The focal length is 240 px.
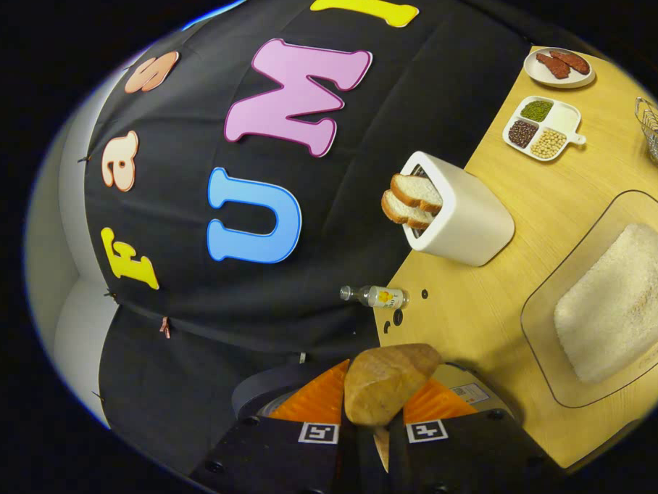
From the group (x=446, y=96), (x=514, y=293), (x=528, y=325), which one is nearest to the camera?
(x=528, y=325)

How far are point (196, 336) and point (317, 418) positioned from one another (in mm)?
1210

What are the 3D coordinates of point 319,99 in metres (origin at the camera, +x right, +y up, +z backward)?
(-0.043, 0.415, -0.468)

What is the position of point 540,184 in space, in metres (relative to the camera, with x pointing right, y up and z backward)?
(0.353, 0.132, -0.260)

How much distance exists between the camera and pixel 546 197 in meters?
0.248

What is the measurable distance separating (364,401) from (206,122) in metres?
0.711

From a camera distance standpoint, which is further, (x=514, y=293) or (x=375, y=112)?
(x=375, y=112)

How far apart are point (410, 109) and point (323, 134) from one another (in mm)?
236

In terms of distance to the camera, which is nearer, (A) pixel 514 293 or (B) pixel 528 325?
(B) pixel 528 325

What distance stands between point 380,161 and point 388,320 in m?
0.559

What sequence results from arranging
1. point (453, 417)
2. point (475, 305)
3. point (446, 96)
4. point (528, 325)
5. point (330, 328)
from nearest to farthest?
point (453, 417), point (528, 325), point (475, 305), point (446, 96), point (330, 328)

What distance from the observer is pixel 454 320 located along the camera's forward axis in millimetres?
425

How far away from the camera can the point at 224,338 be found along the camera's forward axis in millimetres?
970

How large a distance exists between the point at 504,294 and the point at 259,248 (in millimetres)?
657

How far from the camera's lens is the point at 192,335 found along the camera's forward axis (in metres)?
0.965

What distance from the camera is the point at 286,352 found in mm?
1027

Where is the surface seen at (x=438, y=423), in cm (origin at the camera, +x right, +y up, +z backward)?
(3.5, -7.1, -5.2)

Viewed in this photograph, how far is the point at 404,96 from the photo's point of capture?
45.4 centimetres

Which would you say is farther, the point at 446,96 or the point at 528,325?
the point at 446,96

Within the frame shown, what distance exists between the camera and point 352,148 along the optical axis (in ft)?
1.794

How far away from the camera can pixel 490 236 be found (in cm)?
31.1

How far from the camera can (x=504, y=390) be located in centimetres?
23.1

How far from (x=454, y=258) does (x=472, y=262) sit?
42 mm
